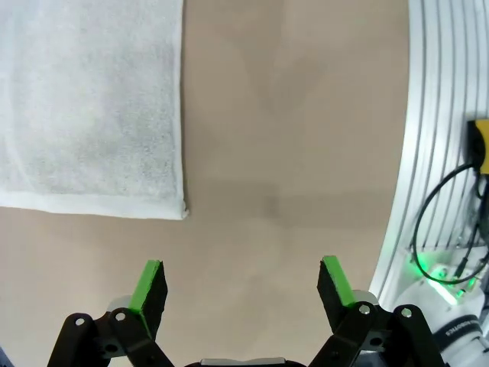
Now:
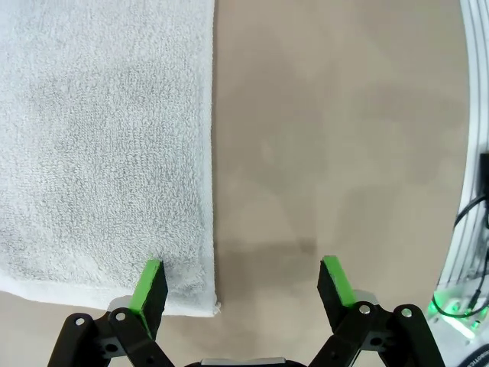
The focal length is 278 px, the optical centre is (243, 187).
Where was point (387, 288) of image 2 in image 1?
[329, 214]
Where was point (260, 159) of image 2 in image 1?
[212, 100]
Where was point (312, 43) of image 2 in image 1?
[251, 17]
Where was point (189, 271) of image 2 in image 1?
[165, 182]
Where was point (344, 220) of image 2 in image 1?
[279, 147]
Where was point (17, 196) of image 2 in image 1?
[51, 132]
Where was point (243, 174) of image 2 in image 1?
[200, 110]
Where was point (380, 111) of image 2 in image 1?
[308, 63]
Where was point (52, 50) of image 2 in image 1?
[76, 34]
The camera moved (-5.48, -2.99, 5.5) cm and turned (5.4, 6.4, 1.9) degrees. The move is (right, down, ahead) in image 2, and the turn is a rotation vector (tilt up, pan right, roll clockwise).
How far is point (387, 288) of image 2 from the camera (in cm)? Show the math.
In image 1: (329, 214)
Lens distortion: too large to triangulate
Estimated depth: about 16.9 cm
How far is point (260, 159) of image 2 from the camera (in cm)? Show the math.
In image 1: (212, 100)
Lens distortion: small
Without the rotation = (212, 100) rotated by (-5.4, -6.4, -1.9) degrees = (179, 128)
Shift in x = 179 - 260 = -81 px
Pixels from centre = 179 - 243 = -64 px
Depth = (focal length * move right - pixels from centre * move ahead) / shift = (278 * (-5.48) - (-64) * 5.5) / (-81) = (-1523.44 - (-352)) / (-81) = -1171.44 / (-81) = 14.5 cm
